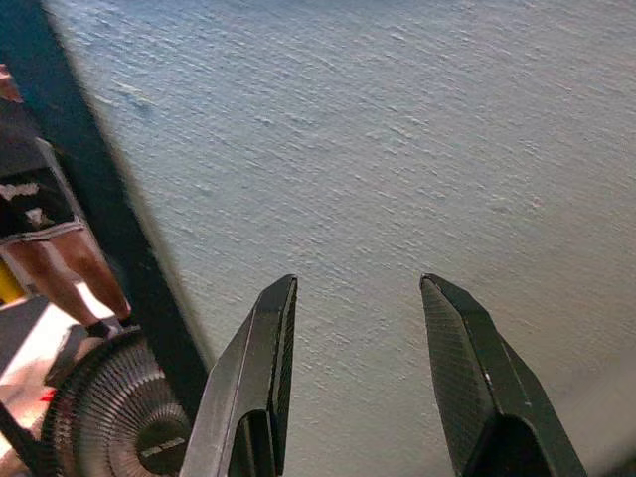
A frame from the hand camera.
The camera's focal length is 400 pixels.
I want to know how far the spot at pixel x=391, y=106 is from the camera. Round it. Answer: 21 centimetres
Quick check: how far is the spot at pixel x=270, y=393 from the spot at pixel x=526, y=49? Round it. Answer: 24 centimetres
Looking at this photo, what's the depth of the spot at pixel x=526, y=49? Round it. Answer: 23 centimetres
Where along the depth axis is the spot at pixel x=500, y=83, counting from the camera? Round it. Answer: 23 centimetres
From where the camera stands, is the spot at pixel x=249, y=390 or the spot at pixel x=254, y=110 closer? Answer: the spot at pixel x=249, y=390
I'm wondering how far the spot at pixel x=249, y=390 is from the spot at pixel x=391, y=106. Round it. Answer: 18 centimetres
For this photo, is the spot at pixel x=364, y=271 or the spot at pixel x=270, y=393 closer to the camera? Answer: the spot at pixel x=270, y=393
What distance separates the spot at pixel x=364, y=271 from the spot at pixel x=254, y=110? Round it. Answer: 11 centimetres
